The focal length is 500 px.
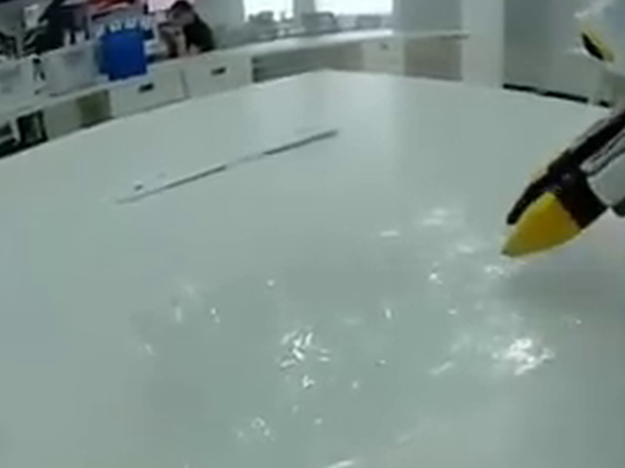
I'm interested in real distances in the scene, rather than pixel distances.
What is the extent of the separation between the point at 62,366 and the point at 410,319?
0.684 feet

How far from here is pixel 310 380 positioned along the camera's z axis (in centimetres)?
23.3

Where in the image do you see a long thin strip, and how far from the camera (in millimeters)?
[221, 162], 592 millimeters

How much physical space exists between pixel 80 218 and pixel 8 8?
6544 mm

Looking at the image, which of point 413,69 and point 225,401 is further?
point 413,69

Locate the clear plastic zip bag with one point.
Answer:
(338,349)

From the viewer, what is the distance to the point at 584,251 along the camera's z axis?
313 mm

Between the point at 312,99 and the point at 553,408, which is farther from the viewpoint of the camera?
the point at 312,99

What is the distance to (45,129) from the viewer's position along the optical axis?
384.6 cm

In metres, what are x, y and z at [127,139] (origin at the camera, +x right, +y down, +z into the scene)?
(-0.329, -0.168, 0.821)

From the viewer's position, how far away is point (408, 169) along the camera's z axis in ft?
1.647

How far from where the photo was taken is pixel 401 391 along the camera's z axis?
0.713ft

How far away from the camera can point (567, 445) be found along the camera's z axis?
6.72 inches

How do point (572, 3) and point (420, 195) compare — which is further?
point (572, 3)

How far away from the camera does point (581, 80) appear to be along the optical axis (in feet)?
13.004

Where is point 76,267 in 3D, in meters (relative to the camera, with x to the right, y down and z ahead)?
(-0.199, 0.025, 0.381)

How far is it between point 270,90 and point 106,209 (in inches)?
26.93

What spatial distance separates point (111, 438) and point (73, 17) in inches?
220.97

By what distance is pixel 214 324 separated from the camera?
287mm
